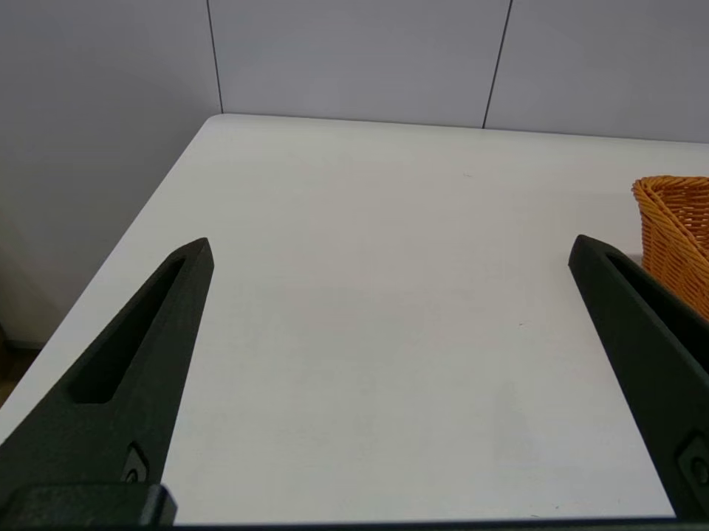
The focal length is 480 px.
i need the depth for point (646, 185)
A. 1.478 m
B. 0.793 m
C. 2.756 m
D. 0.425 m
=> D
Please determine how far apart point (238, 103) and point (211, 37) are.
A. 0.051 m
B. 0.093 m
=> B
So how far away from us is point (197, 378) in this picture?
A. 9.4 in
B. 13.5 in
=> B
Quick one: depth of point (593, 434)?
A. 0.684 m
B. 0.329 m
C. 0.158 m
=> B
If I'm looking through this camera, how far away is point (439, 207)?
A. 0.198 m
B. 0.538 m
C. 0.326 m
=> B
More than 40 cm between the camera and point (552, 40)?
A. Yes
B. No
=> A
